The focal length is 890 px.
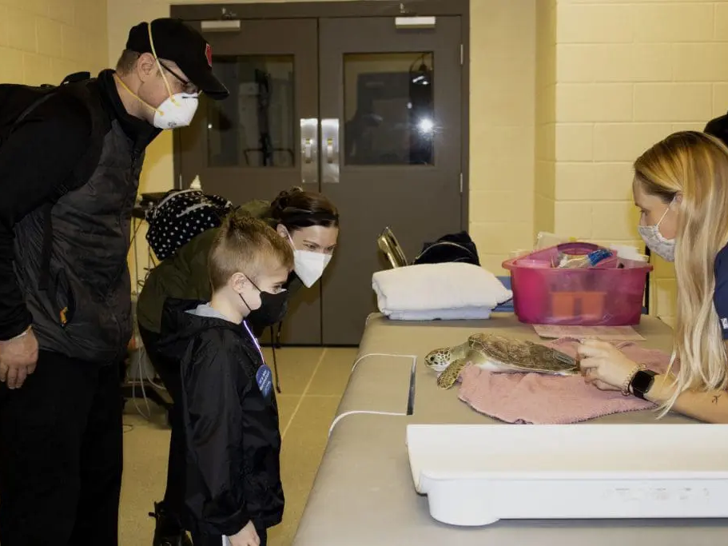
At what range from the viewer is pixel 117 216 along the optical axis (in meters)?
2.10

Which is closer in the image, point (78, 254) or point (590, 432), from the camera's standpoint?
point (590, 432)

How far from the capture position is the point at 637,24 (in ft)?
13.0

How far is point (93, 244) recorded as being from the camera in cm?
202

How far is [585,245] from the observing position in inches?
111

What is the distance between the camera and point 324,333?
5414 mm

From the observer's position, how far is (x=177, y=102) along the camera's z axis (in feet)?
7.14

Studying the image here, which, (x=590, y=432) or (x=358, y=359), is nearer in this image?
(x=590, y=432)

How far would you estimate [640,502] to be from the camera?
123 centimetres

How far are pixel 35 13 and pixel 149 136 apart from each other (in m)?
2.51

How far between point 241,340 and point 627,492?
2.84ft

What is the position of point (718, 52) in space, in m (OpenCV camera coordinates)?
(1.55, -0.97, 3.94)

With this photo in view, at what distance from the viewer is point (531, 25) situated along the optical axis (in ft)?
16.4

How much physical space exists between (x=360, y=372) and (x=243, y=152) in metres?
3.42

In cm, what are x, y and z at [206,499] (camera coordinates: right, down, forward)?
(-30, 43, 169)

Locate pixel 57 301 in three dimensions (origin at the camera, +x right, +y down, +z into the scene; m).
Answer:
(-0.68, 0.06, 1.97)

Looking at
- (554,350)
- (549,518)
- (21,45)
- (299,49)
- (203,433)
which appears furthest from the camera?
(299,49)

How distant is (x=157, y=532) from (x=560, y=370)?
48.2 inches

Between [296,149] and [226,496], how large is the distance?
3.77m

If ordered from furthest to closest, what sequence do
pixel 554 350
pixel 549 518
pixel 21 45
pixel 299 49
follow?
pixel 299 49 → pixel 21 45 → pixel 554 350 → pixel 549 518

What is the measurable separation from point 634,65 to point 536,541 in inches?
126

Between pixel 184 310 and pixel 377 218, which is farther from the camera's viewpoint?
pixel 377 218

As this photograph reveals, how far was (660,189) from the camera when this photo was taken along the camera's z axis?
1.85 m
